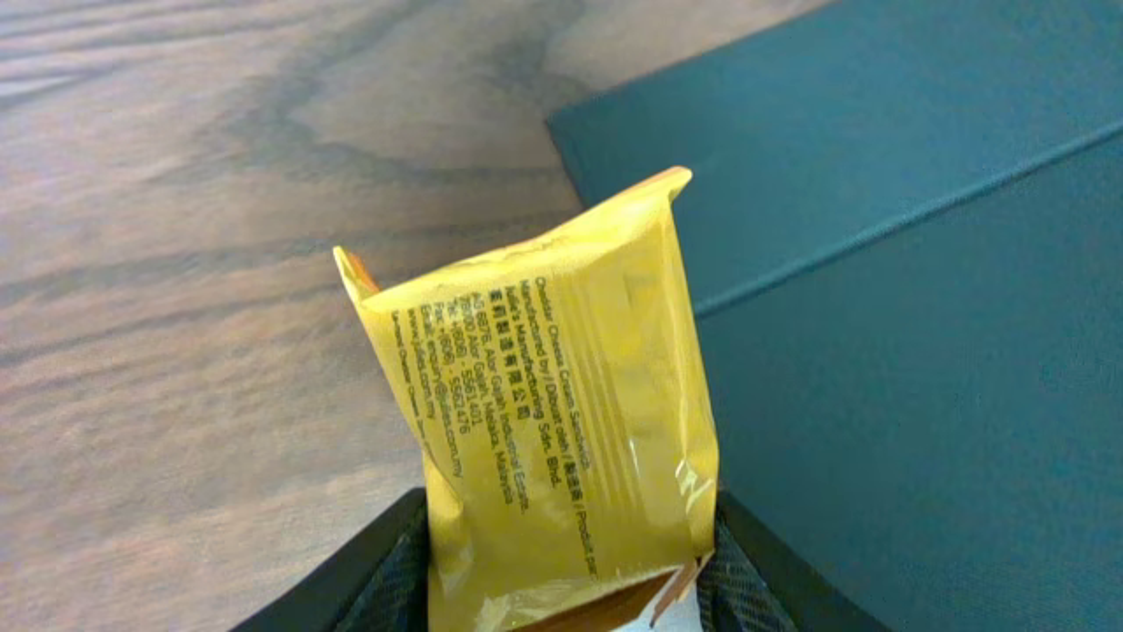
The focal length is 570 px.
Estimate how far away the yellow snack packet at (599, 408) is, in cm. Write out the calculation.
Real span ≈ 4.1 cm
Opposite edges: (424, 450), (706, 384)
Span in pixels = √((706 − 424)² + (450 − 384)²) = 290 px
Distance = focal length × real span ÷ span in pixels = 570 × 4.1 ÷ 290 = 8.1 cm
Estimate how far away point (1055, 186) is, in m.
0.18
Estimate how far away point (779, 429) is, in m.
0.17
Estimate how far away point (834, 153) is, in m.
0.18
